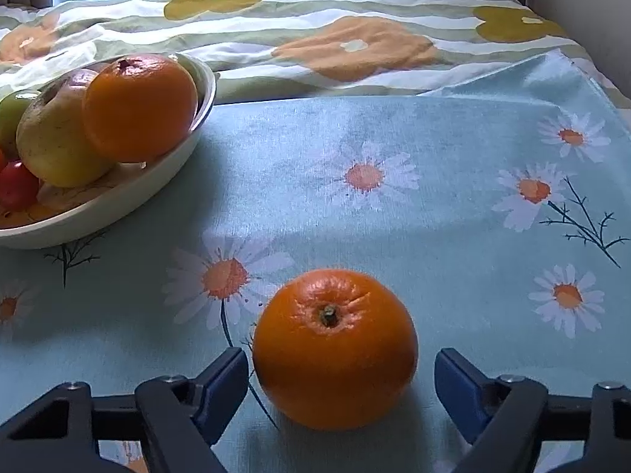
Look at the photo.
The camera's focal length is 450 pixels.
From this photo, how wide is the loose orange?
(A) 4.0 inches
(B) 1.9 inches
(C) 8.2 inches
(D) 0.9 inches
(B) 1.9 inches
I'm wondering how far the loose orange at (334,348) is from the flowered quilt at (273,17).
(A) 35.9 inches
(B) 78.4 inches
(A) 35.9 inches
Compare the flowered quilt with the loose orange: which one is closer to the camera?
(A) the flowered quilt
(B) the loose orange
(B) the loose orange
